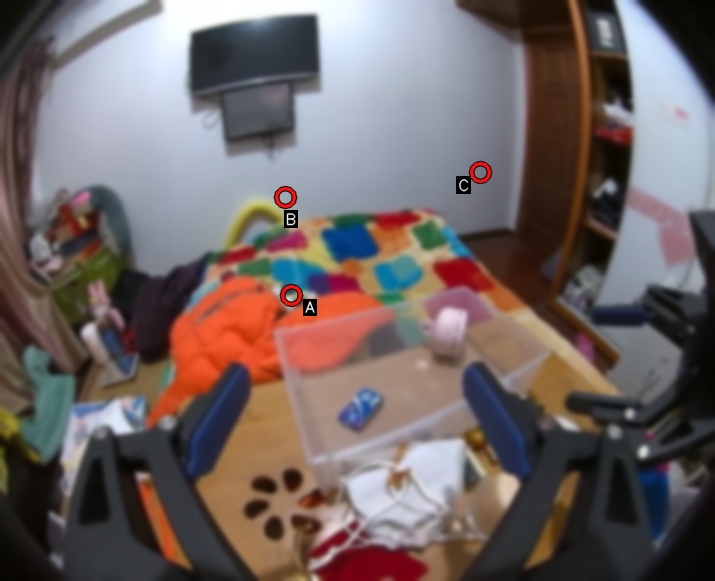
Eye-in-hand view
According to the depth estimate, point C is 1916 mm from the camera.
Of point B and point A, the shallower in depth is point A.
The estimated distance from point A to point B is 1172 mm.
